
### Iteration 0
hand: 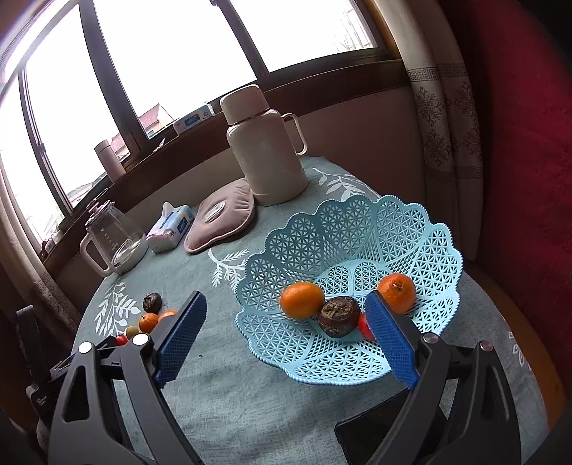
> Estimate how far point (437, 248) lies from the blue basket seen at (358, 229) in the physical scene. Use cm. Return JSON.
{"value_cm": 10.7}
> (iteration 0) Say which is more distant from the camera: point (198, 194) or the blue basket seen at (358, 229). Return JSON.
{"value": "point (198, 194)"}

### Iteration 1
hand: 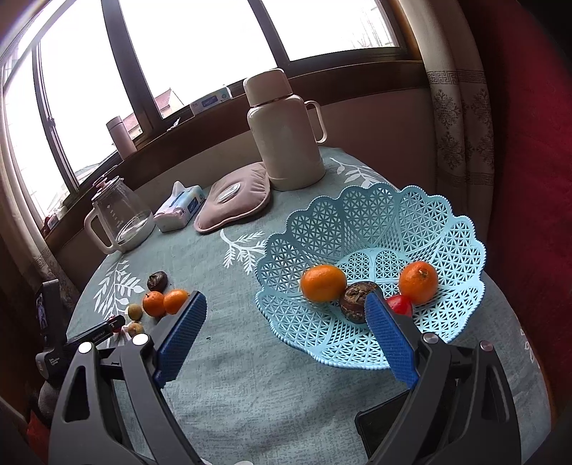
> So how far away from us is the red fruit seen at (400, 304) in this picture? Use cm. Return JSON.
{"value_cm": 15.7}
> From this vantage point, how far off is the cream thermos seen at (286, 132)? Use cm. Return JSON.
{"value_cm": 38.2}
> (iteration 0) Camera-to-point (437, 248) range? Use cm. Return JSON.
{"value_cm": 17.4}
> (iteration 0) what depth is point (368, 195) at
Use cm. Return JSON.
{"value_cm": 34.6}
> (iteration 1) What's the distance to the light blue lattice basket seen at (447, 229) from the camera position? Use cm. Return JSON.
{"value_cm": 18.2}
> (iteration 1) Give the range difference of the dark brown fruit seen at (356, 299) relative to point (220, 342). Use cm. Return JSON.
{"value_cm": -3.9}
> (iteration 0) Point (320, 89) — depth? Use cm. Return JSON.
{"value_cm": 58.3}
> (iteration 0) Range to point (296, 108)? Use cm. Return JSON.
{"value_cm": 60.7}
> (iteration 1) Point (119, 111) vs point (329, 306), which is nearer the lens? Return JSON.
{"value": "point (329, 306)"}
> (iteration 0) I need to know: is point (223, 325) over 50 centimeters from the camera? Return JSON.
{"value": false}
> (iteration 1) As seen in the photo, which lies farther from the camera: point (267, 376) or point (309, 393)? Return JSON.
{"value": "point (267, 376)"}
